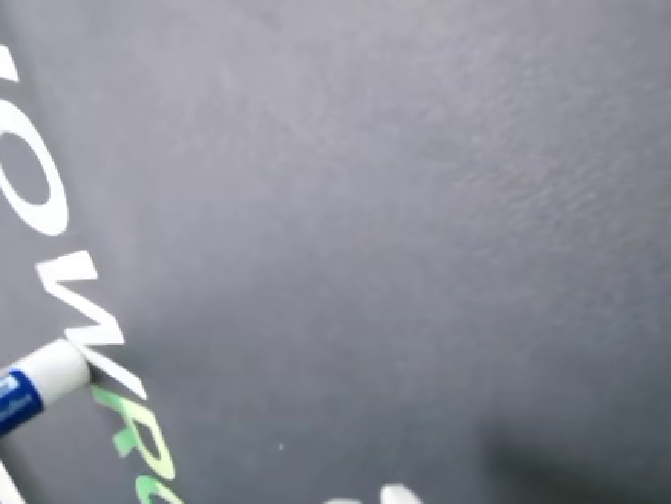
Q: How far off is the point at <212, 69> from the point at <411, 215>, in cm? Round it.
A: 4 centimeters
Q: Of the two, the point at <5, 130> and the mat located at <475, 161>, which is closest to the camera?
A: The mat located at <475, 161>
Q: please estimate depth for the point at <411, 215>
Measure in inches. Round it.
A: 3 inches
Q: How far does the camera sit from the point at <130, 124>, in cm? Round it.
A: 11 centimeters
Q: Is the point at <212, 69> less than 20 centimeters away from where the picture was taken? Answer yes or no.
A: Yes
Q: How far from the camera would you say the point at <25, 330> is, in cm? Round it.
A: 20 centimeters
